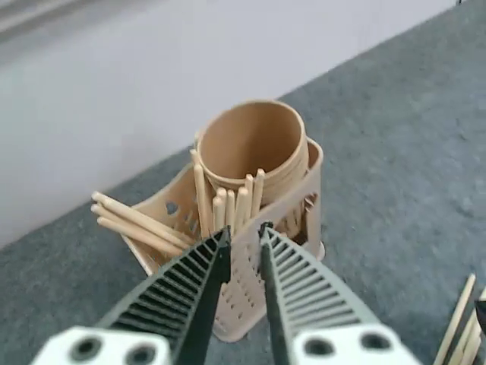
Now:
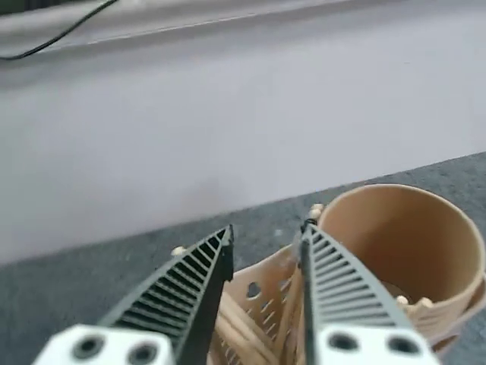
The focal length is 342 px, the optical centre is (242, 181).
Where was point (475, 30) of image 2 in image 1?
out of view
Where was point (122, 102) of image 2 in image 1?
[22, 87]
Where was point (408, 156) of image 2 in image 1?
[301, 70]
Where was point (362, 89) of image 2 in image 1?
[241, 21]
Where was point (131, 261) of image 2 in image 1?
[84, 227]
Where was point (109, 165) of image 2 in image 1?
[32, 148]
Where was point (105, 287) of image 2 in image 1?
[68, 254]
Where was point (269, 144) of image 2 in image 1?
[174, 91]
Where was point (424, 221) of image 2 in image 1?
[276, 123]
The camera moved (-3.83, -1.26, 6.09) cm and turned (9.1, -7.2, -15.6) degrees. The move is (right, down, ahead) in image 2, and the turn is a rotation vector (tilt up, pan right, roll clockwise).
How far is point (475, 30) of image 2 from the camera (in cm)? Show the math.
Match in image 1: out of view, so can't triangulate
Depth ≈ 37.7 cm
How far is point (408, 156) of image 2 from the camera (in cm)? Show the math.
Match in image 1: (301, 70)
Lens distortion: small
With the camera's turn undone = (301, 70) rotated by (-9.1, 7.2, 15.6) degrees = (364, 150)
Shift in x = 364 − 408 = -44 px
Pixels from centre = 364 − 242 = 122 px
Depth = (focal length × move right − pixels from centre × move ahead) ÷ shift = (342 × (-3.83) − 122 × 6.09) ÷ (-44) = (-1309.86 − 742.98) ÷ (-44) = -2052.84 ÷ (-44) = 46.7 cm
